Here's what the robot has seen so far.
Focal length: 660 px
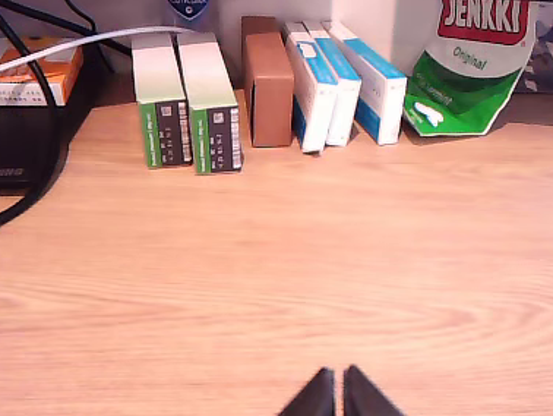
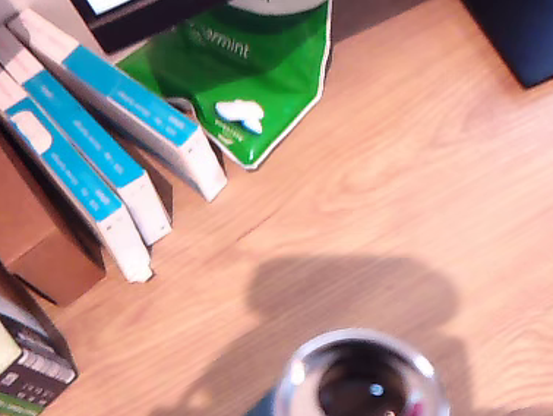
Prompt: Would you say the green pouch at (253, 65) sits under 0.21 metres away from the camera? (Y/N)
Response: N.

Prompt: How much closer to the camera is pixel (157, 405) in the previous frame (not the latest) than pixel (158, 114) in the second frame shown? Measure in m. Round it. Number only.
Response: 0.05

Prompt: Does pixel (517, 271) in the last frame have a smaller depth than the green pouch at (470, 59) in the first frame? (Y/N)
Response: Y.

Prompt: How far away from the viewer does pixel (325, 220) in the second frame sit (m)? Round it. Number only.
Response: 0.35

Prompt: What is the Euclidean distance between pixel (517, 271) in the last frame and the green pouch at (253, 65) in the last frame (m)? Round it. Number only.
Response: 0.19

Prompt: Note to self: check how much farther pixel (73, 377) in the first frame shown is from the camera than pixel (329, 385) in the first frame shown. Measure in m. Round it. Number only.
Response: 0.17

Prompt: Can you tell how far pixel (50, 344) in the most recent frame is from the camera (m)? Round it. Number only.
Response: 0.33

